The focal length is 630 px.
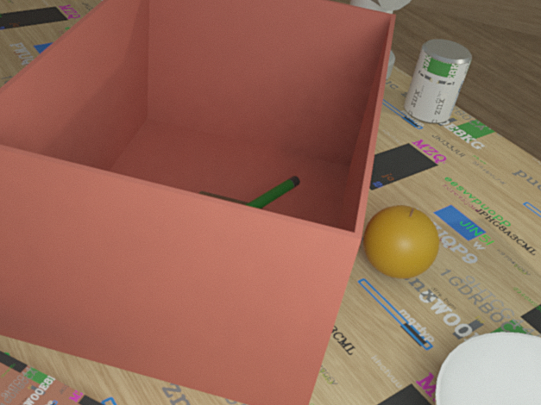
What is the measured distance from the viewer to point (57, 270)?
50.6 cm

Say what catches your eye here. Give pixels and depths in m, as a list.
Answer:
- can [437, 80]: 0.937 m

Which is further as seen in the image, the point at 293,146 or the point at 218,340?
the point at 293,146

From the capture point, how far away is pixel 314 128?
83.8 cm

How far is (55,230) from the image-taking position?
1.569 feet

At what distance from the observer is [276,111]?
83.4 centimetres

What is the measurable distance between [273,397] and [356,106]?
40.2 centimetres

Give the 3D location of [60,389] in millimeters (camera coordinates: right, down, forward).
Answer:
(-172, 154, 515)

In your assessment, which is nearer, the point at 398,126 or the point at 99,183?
the point at 99,183

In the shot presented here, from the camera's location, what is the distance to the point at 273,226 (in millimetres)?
429

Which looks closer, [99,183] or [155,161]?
[99,183]

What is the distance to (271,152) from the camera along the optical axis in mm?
862

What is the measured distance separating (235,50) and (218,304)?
0.406 meters

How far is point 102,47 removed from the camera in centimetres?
66.7

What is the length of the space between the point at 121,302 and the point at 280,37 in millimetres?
404

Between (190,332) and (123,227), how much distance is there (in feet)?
0.370

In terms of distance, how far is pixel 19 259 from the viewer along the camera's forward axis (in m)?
0.509

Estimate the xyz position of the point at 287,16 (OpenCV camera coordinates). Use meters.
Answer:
(0.020, -0.221, 0.752)
